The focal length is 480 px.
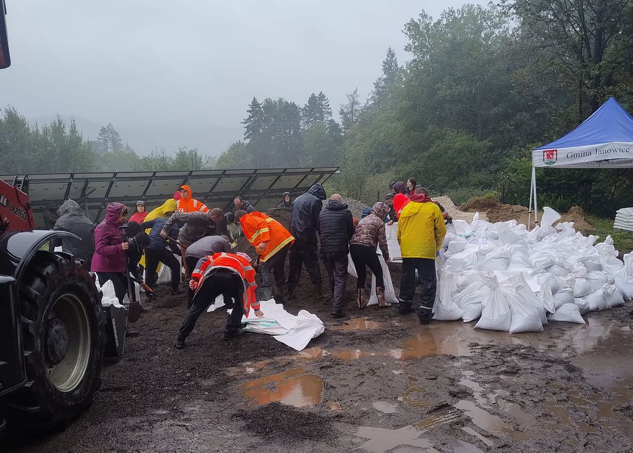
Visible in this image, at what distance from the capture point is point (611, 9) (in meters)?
17.1

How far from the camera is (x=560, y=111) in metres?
18.8

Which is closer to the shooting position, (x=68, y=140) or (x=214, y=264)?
(x=214, y=264)

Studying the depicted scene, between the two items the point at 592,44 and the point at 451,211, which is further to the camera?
the point at 592,44

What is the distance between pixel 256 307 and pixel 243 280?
1.14 ft

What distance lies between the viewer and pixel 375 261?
652 centimetres

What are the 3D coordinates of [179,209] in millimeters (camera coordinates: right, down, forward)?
(-2434, -303, 8453)

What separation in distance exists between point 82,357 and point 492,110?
26.4 m

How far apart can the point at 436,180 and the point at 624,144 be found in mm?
17210

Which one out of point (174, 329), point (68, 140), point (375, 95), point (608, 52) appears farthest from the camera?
point (375, 95)

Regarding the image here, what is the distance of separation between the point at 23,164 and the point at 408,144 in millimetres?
25378

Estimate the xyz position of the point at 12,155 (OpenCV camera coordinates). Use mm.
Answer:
(-20197, -4737, 31688)

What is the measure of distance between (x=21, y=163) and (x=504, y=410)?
3594cm

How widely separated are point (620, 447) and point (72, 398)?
3.30 metres

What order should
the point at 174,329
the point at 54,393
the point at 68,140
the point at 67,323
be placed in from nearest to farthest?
the point at 54,393, the point at 67,323, the point at 174,329, the point at 68,140

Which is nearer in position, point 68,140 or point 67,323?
point 67,323

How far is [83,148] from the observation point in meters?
36.0

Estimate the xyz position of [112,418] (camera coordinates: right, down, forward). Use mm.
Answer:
(-1381, 1301, 3234)

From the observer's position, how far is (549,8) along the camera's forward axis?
18.3 meters

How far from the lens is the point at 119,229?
577 cm

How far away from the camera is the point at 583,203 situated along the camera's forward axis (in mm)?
17141

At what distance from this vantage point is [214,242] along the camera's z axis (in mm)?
5383

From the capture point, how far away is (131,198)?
1281 centimetres
